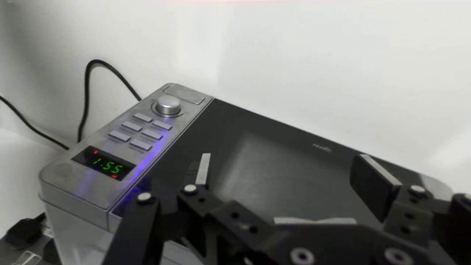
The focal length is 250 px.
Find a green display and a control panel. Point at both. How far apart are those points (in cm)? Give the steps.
Green display: pixel (105, 162), depth ≈ 24.9 cm
Control panel: pixel (136, 128), depth ≈ 29.8 cm
Gap across the image ≈ 3.6 cm
Depth gap = 29.8 - 24.9 = 4.9 cm
Straight-line distance = √(gap across the image² + depth gap²) = √(3.6² + 4.9²) = 6.1 cm
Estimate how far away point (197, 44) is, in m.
0.383
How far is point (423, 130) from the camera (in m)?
0.349
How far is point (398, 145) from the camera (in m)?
0.370
